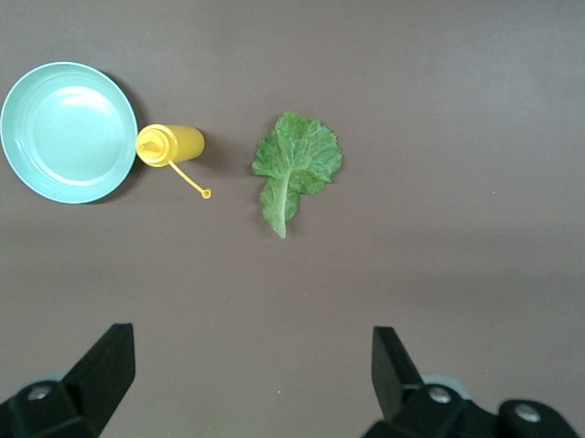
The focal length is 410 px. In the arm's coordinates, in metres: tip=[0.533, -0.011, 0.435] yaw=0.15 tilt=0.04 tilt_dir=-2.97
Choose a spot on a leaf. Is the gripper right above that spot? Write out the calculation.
Leaf: pixel (298, 159)
Where the gripper would land: (286, 195)
Offset right in the picture ≈ 0.018 m
Offset up in the picture ≈ 0.051 m
Picture right, in the arm's axes = (cos(yaw), sin(yaw)) = (cos(0.15), sin(0.15)) = (0.989, 0.149)
Picture up, in the arm's axes = (-sin(yaw), cos(yaw)) = (-0.149, 0.989)
Move = offset right × picture right + offset up × picture up = 0.018 × (0.989, 0.149) + 0.051 × (-0.149, 0.989) = (0.010, 0.053) m
Target = tip + move = (0.533, -0.011) + (0.010, 0.053) = (0.543, 0.042) m
Distance to move = √(0.010² + 0.053²) = 0.054 m
Lined up (within 0.02 m)? 0.054 ≥ 0.02, so no
